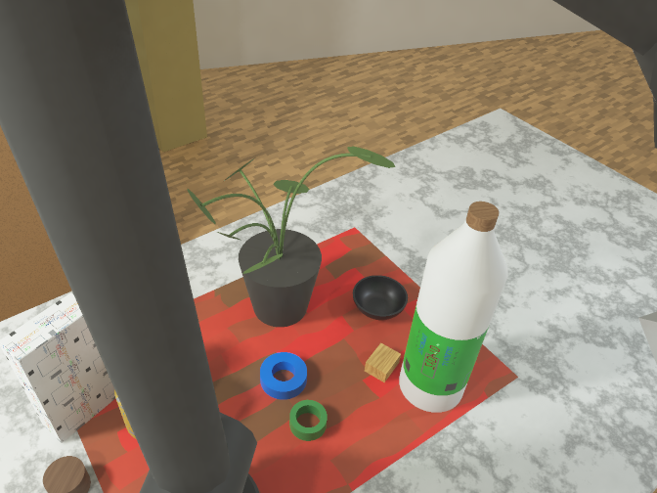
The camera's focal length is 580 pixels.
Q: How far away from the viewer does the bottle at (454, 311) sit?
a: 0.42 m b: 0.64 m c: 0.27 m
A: b
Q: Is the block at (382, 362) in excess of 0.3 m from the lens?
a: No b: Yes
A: b
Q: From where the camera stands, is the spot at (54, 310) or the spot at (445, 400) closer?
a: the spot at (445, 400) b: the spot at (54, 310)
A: b
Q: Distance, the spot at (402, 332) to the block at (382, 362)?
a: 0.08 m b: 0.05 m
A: a
